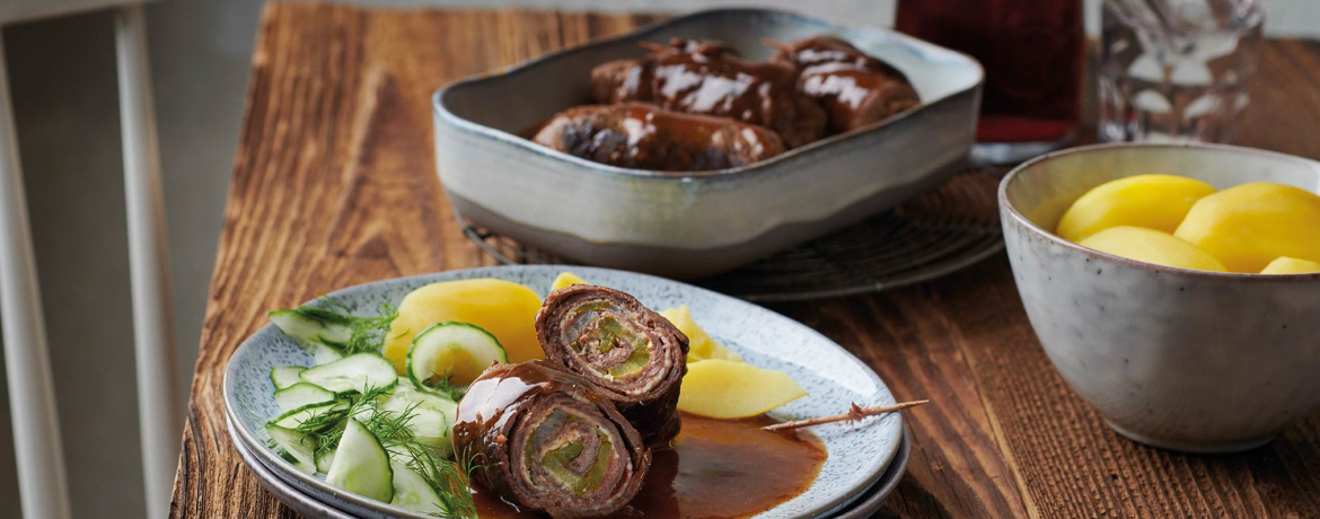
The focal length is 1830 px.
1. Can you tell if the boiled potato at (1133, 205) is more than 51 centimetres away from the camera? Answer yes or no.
Yes
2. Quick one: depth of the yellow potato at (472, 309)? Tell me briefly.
Seen from the camera, the yellow potato at (472, 309) lies at a depth of 73.9 centimetres.
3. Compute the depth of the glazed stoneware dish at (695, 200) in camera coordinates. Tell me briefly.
From the viewpoint of this photo, the glazed stoneware dish at (695, 200) is 81.1 centimetres away.
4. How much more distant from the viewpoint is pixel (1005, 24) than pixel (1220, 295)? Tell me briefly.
Pixel (1005, 24) sits deeper in the scene than pixel (1220, 295), by 39.7 centimetres.
